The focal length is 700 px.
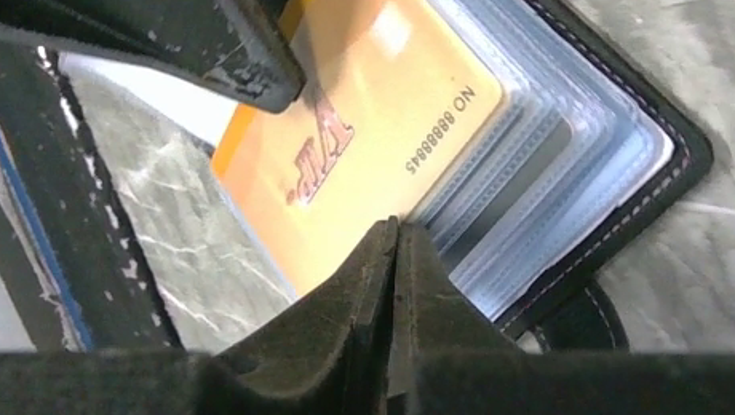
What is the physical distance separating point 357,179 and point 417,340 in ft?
0.240

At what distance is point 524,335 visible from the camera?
0.165 meters

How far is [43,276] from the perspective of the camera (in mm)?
315

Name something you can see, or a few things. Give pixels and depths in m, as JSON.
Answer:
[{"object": "gold-tan credit card", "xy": [373, 122], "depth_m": 0.145}, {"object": "black card holder", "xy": [684, 147], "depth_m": 0.123}]

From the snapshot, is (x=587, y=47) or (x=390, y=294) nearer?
(x=390, y=294)

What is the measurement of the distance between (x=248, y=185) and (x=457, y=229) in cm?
5.6

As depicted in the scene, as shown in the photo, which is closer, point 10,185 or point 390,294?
point 390,294

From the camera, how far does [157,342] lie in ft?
0.937

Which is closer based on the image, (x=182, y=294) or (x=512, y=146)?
(x=512, y=146)

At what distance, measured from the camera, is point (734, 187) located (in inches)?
4.93

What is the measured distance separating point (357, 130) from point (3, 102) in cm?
20.4

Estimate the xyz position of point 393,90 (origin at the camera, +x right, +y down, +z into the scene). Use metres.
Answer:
(0.006, -0.024, 0.140)

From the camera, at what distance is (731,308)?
135mm

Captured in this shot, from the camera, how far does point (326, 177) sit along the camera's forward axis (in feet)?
0.517

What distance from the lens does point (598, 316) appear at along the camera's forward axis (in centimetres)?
15.1

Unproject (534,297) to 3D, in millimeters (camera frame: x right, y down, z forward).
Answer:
(38, 20, 155)

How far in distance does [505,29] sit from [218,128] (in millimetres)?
103

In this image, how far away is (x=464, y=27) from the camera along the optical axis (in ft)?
0.423
